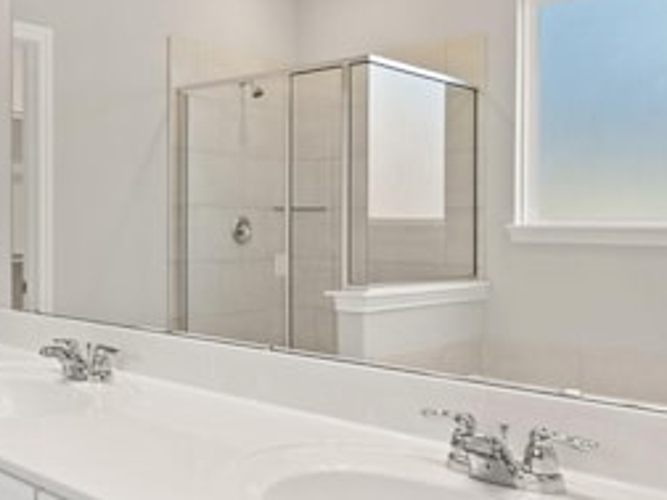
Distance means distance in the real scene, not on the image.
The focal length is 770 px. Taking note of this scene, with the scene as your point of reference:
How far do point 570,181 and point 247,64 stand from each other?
658 millimetres

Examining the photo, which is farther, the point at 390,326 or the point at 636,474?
the point at 390,326

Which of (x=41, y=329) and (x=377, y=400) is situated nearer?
(x=377, y=400)

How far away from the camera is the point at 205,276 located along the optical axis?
5.43 ft

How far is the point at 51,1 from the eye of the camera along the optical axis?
74.5 inches

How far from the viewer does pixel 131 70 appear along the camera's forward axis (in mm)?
1758

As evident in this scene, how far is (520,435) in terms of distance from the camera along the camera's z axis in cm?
126

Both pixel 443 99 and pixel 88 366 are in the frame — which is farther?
pixel 88 366

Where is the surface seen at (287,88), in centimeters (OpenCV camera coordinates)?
(-10, -32, 154)

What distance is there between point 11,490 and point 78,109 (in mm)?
1074

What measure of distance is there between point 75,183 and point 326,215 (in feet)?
2.42

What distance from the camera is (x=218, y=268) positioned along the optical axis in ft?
5.38

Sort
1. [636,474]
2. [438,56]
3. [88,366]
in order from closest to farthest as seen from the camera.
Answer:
[636,474], [438,56], [88,366]

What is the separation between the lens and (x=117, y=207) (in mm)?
1795

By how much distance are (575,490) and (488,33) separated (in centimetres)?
70

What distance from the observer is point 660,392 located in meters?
1.21

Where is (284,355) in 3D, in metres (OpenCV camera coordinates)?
(-0.10, 0.20, 1.50)

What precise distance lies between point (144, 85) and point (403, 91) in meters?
0.64

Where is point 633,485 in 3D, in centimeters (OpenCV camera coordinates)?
(37, 31, 118)

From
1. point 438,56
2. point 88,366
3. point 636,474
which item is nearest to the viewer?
point 636,474

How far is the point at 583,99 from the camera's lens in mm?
1283

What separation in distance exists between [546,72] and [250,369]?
741 millimetres

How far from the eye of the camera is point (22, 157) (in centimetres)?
196
